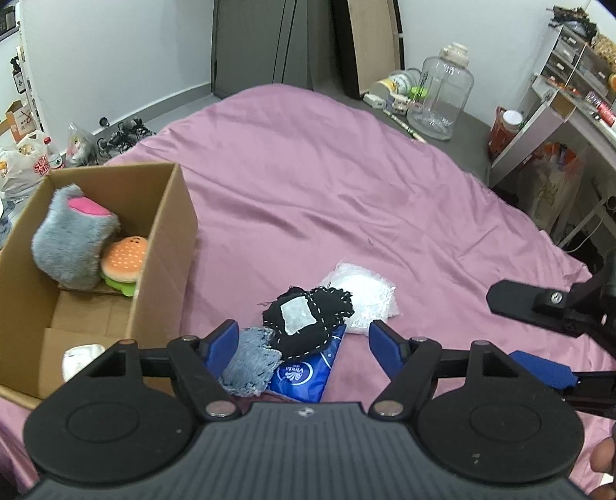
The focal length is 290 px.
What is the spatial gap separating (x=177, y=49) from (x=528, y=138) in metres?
1.42

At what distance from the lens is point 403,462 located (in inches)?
1.65

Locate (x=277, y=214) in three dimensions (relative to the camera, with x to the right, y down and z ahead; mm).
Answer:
(-28, -44, 291)

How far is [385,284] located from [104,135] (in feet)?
4.08

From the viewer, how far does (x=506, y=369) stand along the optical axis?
0.230 feet

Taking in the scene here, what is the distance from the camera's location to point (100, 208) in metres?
0.20

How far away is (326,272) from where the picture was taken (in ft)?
0.88

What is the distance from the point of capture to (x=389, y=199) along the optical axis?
1.101 ft

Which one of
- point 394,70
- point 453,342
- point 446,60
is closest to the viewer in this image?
point 453,342

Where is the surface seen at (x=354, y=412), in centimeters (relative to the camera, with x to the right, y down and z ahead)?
(1.1, 3.6, 5.8)

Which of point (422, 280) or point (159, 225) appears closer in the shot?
point (159, 225)

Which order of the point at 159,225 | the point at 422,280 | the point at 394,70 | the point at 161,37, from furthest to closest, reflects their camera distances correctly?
1. the point at 161,37
2. the point at 394,70
3. the point at 422,280
4. the point at 159,225

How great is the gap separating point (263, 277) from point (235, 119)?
0.893 feet

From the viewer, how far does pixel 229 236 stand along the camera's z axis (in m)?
0.28

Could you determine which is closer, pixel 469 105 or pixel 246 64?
pixel 469 105

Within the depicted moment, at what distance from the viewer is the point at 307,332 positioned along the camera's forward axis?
186 mm

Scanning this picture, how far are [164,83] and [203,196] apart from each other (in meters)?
1.24

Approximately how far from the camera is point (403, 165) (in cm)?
38.2

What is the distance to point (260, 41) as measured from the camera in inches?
38.95

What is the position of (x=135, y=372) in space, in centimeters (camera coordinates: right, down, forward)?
(-5.1, 3.5, 7.1)

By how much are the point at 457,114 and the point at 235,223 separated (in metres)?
0.52
